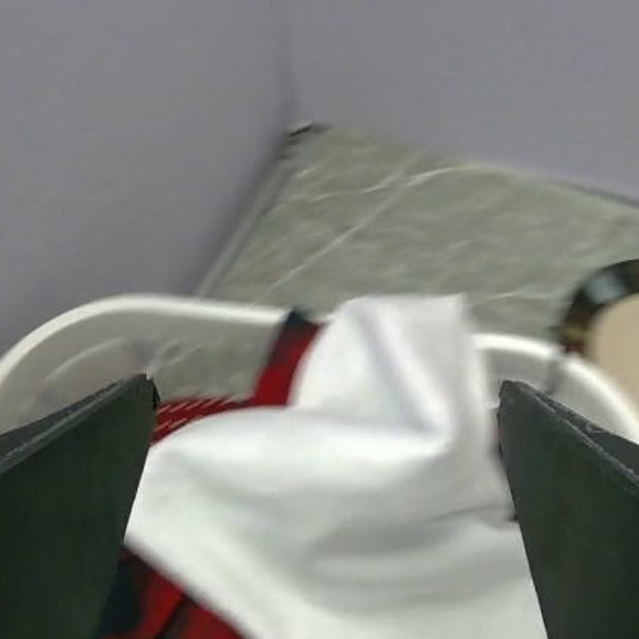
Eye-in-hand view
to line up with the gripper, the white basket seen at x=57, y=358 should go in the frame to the right.
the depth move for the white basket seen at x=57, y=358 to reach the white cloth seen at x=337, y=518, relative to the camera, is closer
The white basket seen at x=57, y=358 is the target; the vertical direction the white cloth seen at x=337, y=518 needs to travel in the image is up.
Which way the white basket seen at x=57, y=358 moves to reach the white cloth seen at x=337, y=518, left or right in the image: right.
